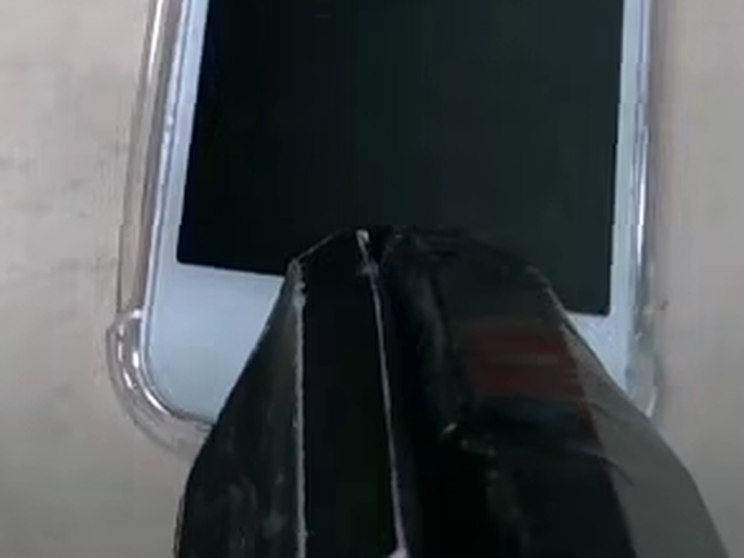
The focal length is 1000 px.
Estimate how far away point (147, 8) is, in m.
0.112
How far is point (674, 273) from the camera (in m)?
0.112
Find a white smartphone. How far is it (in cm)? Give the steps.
Position in the image: (399, 18)
Edges: (153, 11), (650, 17)
Apparent span = sqrt((650 - 153)^2 + (17 - 11)^2) = 497 px
Physical span: about 5.8 cm
Distance from the camera = focal length * physical span / apparent span = 1000 * 5.8 / 497 = 11.7 cm
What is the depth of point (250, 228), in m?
0.109
